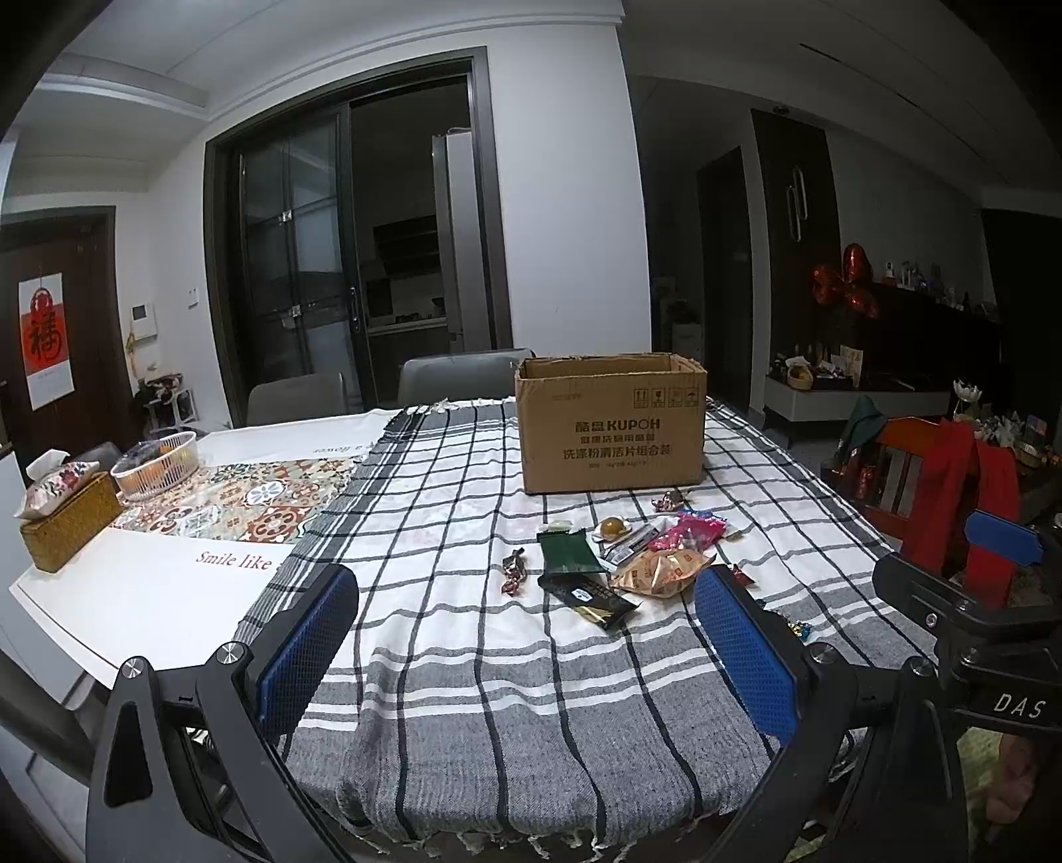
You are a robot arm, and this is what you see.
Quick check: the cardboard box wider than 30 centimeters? no
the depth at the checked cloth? approx. 25.2 centimeters
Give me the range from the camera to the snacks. approx. 37.6 centimeters
